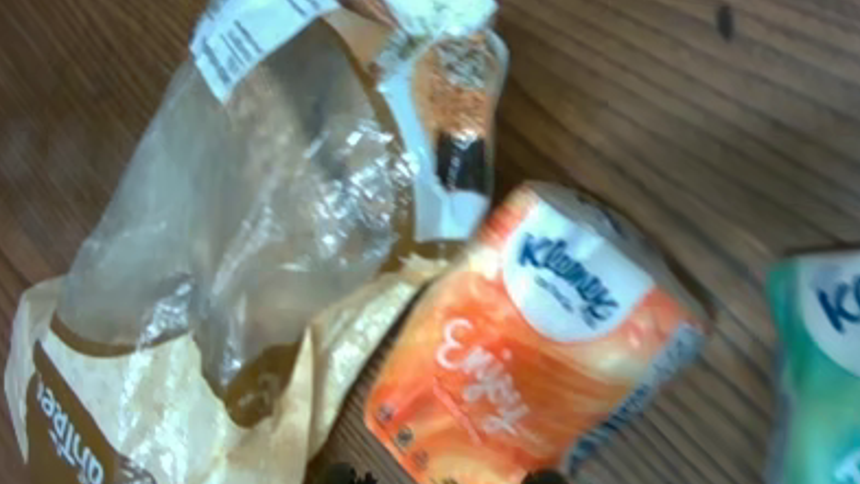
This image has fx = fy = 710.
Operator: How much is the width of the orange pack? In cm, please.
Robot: about 5.1 centimeters
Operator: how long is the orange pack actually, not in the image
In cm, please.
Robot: about 7.7 centimeters
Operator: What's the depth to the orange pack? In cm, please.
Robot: about 15.6 centimeters
